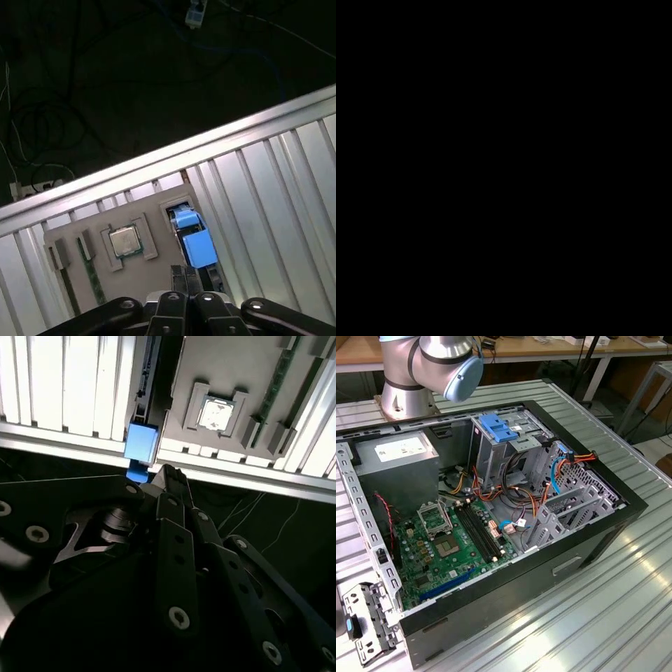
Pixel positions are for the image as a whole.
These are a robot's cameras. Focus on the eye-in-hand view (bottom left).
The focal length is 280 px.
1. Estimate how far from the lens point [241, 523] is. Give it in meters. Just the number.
1.515
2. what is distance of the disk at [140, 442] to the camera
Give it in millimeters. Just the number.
197
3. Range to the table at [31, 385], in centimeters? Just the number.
31.8
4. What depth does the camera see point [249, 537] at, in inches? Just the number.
62.0
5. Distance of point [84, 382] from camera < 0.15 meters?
no
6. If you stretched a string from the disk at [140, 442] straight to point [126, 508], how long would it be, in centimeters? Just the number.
9.8
